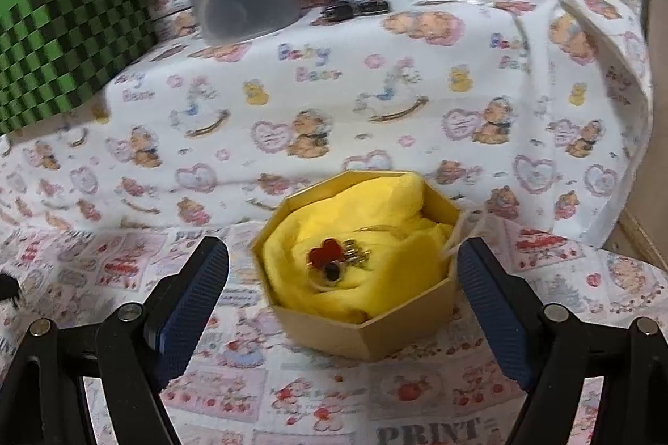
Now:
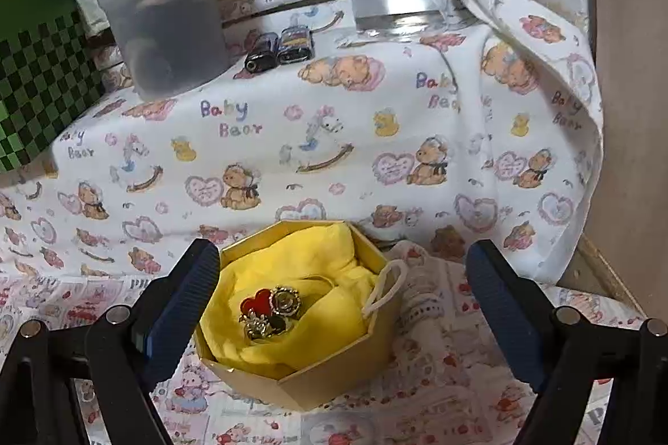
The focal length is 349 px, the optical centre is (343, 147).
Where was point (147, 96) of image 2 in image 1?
[214, 40]
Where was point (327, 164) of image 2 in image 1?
[400, 115]
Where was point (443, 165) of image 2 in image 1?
[507, 126]
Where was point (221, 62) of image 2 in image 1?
[292, 12]
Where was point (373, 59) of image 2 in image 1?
[453, 16]
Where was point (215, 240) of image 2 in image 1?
[274, 191]
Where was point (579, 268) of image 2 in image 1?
[618, 241]
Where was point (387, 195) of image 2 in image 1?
[452, 151]
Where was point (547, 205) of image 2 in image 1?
[592, 176]
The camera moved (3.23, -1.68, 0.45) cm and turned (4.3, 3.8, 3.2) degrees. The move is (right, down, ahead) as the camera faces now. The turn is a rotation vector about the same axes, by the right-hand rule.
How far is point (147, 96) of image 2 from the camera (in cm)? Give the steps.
In image 1: (214, 40)
Lens distortion: too large to triangulate
Depth: about 22.0 cm
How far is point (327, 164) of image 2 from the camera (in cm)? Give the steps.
In image 1: (400, 115)
Lens distortion: small
Corrected for the turn = (400, 115) rotated by (-4.3, -3.8, -3.2) degrees = (375, 139)
Shift in x = 375 - 327 = 48 px
Pixels from centre = 375 - 343 = 32 px
Depth = (focal length * move right - pixels from centre * move ahead) / shift = (349 * 3.23 - 32 * 0.45) / 48 = (1127.27 - 14.4) / 48 = 1112.87 / 48 = 23.2 cm
